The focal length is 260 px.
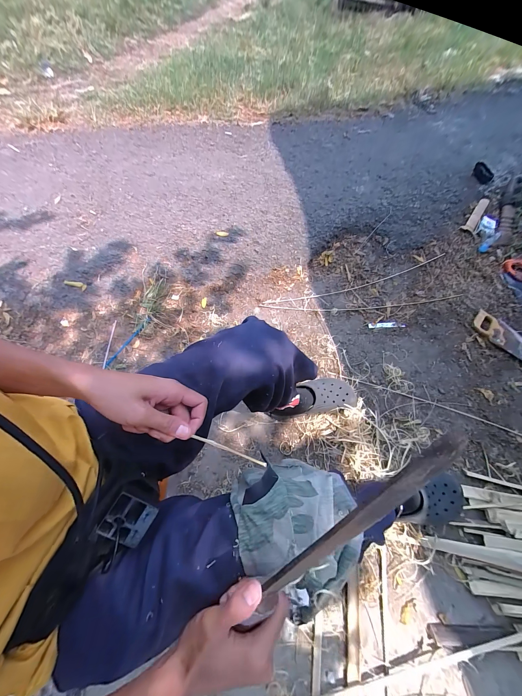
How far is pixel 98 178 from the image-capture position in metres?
1.362

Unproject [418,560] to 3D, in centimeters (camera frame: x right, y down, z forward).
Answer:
(41.6, 56.0, 68.2)

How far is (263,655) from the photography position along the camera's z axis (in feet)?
0.827

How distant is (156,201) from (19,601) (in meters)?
1.412

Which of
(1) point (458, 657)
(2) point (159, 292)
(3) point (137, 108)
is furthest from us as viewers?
(3) point (137, 108)

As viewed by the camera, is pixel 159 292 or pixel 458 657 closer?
pixel 458 657

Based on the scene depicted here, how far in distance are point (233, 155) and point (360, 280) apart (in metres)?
1.074

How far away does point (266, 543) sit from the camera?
1.027 ft

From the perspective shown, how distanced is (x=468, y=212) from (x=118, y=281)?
66.35 inches

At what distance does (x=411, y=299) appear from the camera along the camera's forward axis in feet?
3.722

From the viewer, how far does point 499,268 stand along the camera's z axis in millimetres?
1191

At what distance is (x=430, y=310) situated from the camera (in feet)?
3.630

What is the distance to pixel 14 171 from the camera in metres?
1.346

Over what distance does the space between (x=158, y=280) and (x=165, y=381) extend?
87.0cm

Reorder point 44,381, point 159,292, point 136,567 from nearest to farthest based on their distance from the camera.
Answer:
point 44,381 → point 136,567 → point 159,292

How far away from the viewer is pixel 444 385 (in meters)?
0.960

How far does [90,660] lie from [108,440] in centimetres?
26.1

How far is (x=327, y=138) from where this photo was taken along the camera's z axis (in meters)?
1.595

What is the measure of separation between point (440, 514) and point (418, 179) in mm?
1588

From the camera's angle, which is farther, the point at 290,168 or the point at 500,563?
the point at 290,168

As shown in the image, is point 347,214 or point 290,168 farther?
point 290,168

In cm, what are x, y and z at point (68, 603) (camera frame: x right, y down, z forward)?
(-24.5, 32.4, 32.8)

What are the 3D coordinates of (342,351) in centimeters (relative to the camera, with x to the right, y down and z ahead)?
(31.5, 1.5, 99.3)
